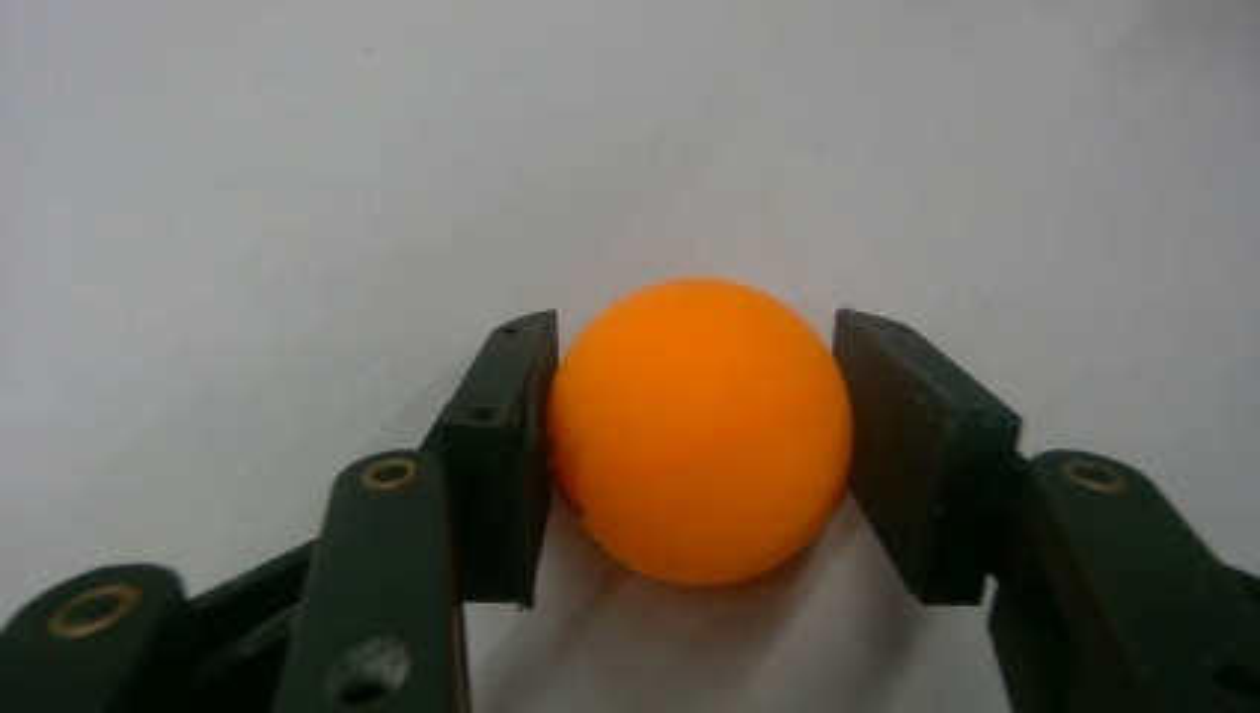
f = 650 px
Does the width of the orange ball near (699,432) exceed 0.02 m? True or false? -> True
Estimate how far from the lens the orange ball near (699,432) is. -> 76 mm
